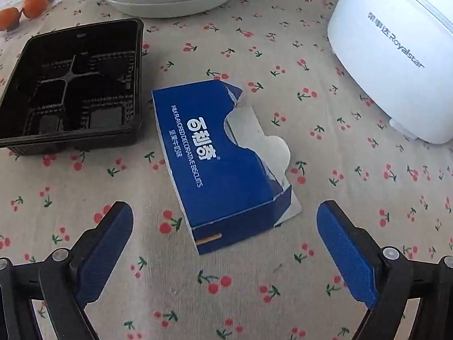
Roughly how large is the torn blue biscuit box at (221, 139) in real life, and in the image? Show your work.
Actual size ≈ 10.0 cm
Opposite edges: (202, 81), (253, 236)
Size in the image = √((253 - 202)² + (236 - 81)²) = 163 px
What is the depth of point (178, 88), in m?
0.151
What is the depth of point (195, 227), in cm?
10.9
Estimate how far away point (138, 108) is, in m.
0.134
